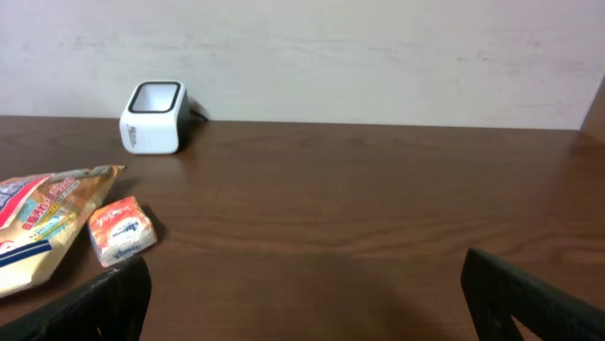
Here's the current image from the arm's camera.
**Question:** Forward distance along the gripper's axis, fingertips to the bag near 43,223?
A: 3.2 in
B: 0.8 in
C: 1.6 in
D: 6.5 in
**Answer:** D

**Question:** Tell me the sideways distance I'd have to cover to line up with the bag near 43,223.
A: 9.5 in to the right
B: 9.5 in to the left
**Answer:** B

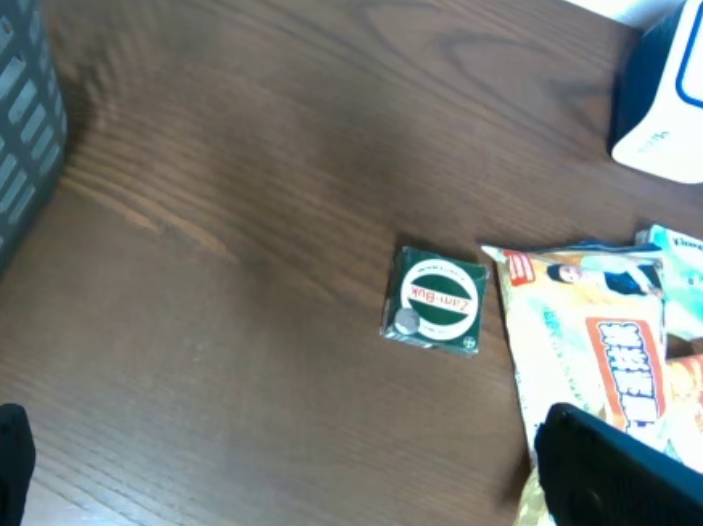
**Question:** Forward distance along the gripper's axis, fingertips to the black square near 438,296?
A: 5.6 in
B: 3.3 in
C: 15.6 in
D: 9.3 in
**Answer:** D

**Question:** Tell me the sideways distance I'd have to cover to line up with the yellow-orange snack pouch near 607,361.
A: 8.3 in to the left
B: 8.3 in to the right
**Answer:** B

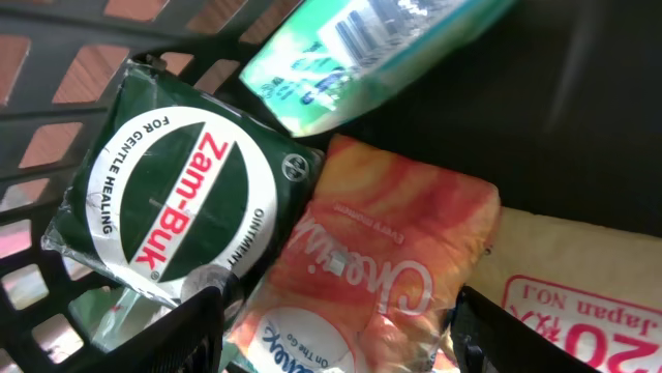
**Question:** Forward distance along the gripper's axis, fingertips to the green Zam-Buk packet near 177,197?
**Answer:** 0.6 in.

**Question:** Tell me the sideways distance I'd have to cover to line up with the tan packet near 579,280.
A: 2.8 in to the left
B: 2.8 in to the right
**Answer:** B

